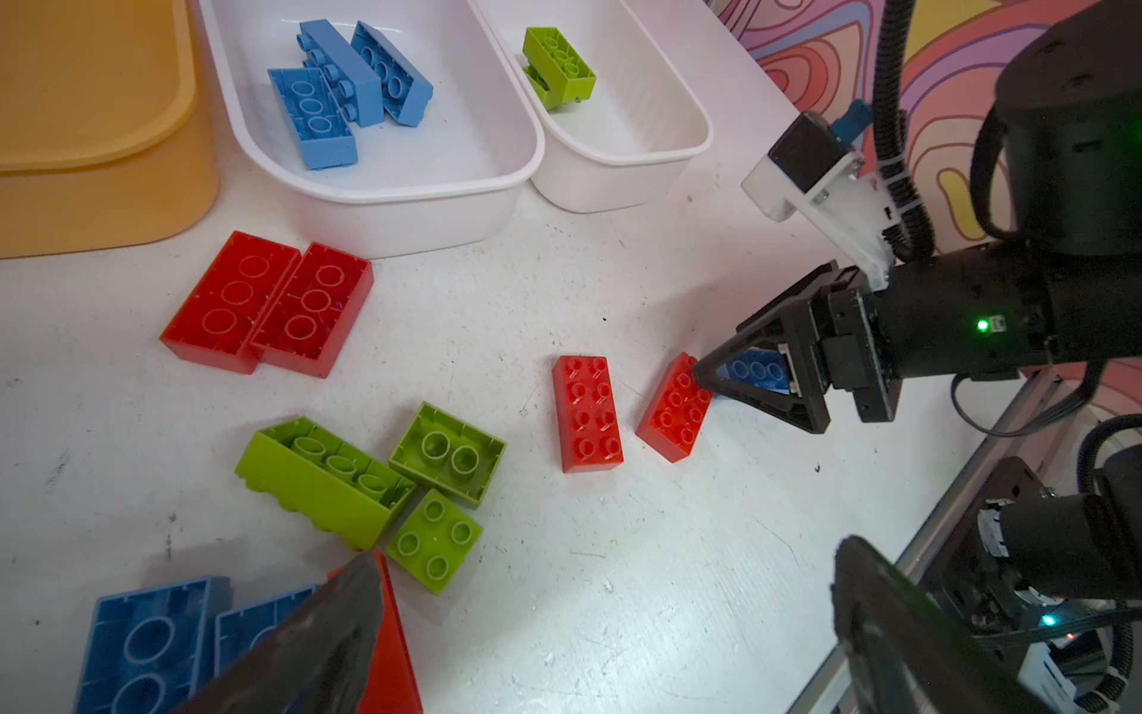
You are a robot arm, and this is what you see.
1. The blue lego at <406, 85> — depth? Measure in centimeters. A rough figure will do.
29 centimeters
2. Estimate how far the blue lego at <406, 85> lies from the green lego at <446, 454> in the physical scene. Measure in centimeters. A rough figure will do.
25 centimeters
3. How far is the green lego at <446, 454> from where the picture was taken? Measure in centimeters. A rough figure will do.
20 centimeters
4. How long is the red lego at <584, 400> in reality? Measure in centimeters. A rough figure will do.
6 centimeters
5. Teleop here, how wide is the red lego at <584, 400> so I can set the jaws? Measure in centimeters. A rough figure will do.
3 centimeters
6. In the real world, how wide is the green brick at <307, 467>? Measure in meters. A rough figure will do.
0.04 meters
